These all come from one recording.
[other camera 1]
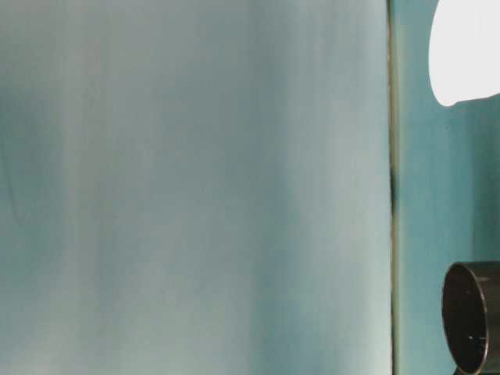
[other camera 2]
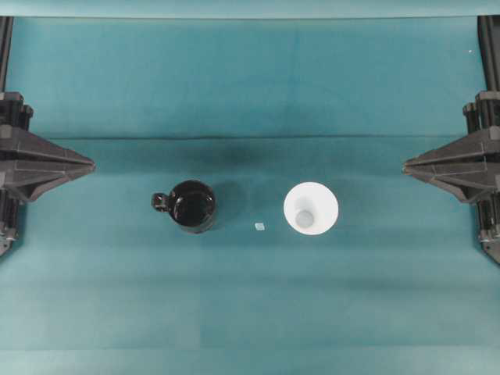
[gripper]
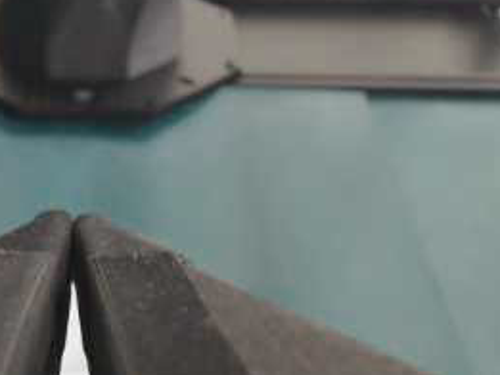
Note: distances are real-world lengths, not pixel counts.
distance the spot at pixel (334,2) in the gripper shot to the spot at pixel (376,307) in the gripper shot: 36 cm
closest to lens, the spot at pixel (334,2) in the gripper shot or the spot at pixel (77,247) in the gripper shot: the spot at pixel (77,247) in the gripper shot
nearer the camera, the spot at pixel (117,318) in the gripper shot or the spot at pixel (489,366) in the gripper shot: the spot at pixel (117,318) in the gripper shot
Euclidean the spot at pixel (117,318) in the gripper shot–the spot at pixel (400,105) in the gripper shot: 62 cm
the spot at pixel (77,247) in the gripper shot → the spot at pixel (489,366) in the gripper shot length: 39 cm
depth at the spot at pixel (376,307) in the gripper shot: 54 cm
